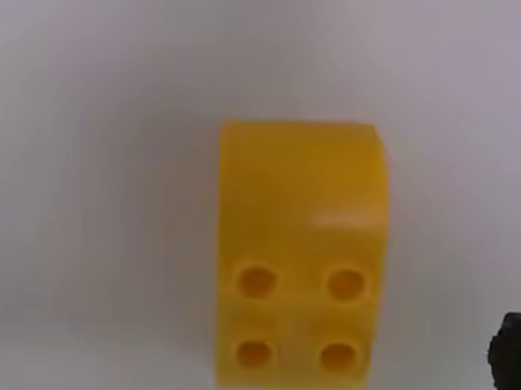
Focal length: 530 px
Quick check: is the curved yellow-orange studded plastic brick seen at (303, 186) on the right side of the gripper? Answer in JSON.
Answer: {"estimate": true}
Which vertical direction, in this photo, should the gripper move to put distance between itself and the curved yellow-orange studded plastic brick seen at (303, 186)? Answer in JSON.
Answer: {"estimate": "down"}
